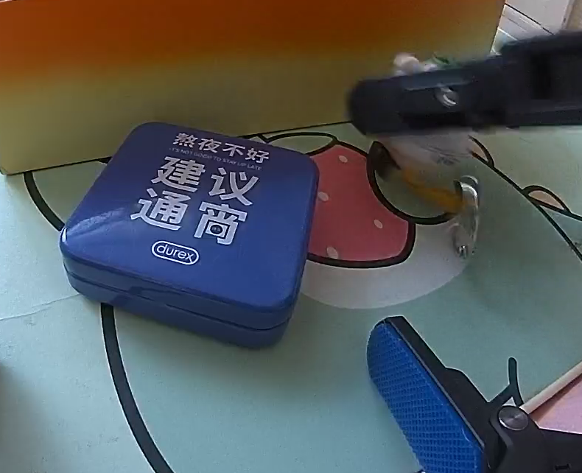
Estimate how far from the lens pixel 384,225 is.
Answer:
approximately 0.170 m
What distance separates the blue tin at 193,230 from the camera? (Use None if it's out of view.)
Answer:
approximately 0.120 m
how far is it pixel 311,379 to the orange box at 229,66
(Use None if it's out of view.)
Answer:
approximately 0.113 m
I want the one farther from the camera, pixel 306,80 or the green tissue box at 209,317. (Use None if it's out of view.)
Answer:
None
